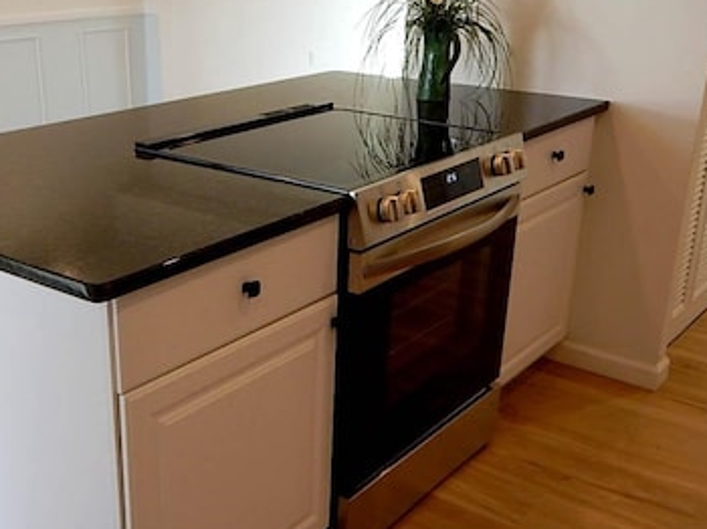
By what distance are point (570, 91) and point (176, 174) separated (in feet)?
4.97

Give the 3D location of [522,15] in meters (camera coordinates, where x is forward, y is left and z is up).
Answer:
(2.93, -0.52, 0.78)

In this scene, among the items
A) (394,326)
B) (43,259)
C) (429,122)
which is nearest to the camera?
(43,259)

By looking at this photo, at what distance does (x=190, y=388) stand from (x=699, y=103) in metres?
1.88

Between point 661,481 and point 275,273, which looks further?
point 661,481

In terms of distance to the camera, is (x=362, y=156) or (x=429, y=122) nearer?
(x=362, y=156)

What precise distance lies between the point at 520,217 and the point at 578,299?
2.23 ft

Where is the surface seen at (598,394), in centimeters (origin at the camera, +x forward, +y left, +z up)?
(296, -78, -42)

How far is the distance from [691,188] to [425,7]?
99 centimetres

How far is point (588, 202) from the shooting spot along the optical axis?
2955mm

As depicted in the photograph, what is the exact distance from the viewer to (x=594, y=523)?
7.54 feet

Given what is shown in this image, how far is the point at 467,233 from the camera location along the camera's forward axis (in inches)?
83.2

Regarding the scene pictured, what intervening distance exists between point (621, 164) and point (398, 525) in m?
1.35

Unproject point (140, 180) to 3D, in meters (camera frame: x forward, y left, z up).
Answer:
(1.80, 0.43, 0.17)

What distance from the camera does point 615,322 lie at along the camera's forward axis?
3030 millimetres

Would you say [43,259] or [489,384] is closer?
[43,259]

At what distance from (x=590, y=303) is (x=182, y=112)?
148 centimetres

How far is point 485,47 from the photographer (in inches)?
119

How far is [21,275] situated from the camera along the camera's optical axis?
133cm

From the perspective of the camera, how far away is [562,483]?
8.06ft

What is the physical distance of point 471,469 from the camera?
249cm

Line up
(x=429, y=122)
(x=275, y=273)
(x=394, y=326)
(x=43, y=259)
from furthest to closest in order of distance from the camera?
(x=429, y=122), (x=394, y=326), (x=275, y=273), (x=43, y=259)

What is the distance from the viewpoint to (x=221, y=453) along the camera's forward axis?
1615 mm
